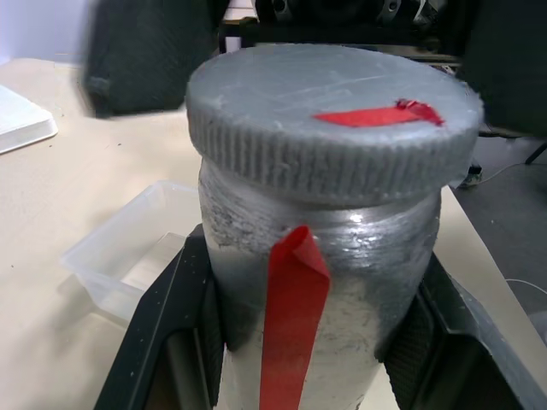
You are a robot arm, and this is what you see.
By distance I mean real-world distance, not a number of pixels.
| distance from the spot at pixel (388, 75) to the spot at pixel (354, 369) | 5.9 centimetres. |
| Euclidean the spot at pixel (355, 227)–the spot at pixel (23, 141) | 43.1 centimetres. |
| the spot at pixel (30, 377) / the spot at pixel (402, 325) distance | 21.3 centimetres. |
| larger camera distance the spot at pixel (30, 377) or the spot at pixel (402, 325) | The spot at pixel (30, 377). |
| the spot at pixel (355, 227) camera depth | 5.3 centimetres. |
| the spot at pixel (388, 75) distance from lens | 6.4 centimetres. |
| depth reading for the spot at pixel (23, 141) | 36.5 centimetres. |
| range to the spot at pixel (354, 369) | 6.8 centimetres. |
